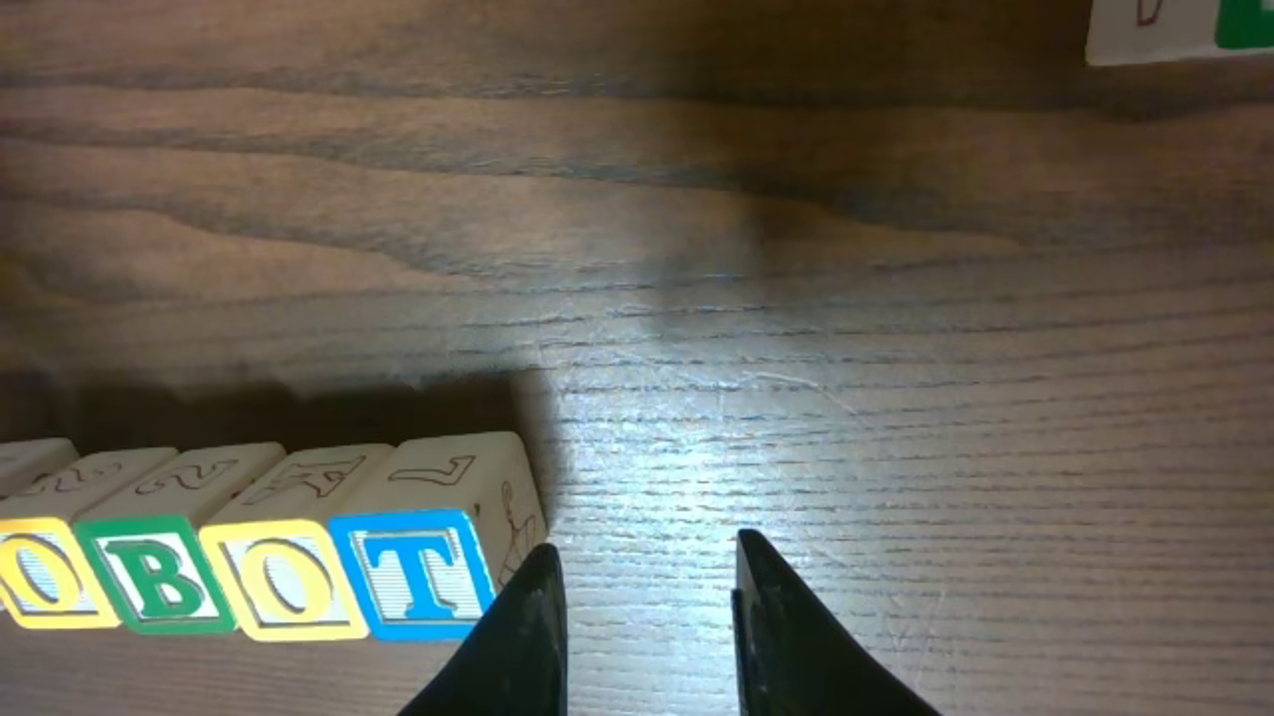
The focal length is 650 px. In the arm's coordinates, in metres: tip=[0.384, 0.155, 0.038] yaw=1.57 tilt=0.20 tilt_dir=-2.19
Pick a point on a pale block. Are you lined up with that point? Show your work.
Pale block: pixel (32, 458)
Spot straight below the gripper: (667, 452)
Offset right in the image ≈ -0.153 m
Offset up in the image ≈ -0.009 m
Image right, in the arm's axes = (cos(yaw), sin(yaw)) = (cos(1.57), sin(1.57)) = (0.001, 1.000)
Image up, in the arm's axes = (-sin(yaw), cos(yaw)) = (-1.000, 0.001)
Move = offset right × image right + offset up × image up = -0.153 × (0.001, 1.000) + (-0.009) × (-1.000, 0.001) = (0.009, -0.153) m
New position = tip + move = (0.384, 0.155) + (0.009, -0.153) = (0.393, 0.002) m
Distance to move = √(0.009² + (-0.153)²) = 0.153 m
Lined up (within 0.02 m)? 0.153 ≥ 0.02, so no
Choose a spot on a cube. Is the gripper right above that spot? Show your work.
Cube: pixel (263, 537)
Spot straight below the gripper: (667, 452)
Offset right in the image ≈ -0.076 m
Offset up in the image ≈ -0.010 m
Image right, in the arm's axes = (cos(yaw), sin(yaw)) = (cos(1.57), sin(1.57)) = (0.001, 1.000)
Image up, in the arm's axes = (-sin(yaw), cos(yaw)) = (-1.000, 0.001)
Move = offset right × image right + offset up × image up = -0.076 × (0.001, 1.000) + (-0.010) × (-1.000, 0.001) = (0.010, -0.076) m
New position = tip + move = (0.384, 0.155) + (0.010, -0.076) = (0.394, 0.079) m
Distance to move = √(0.010² + (-0.076)²) = 0.077 m
Lined up (within 0.02 m)? 0.077 ≥ 0.02, so no
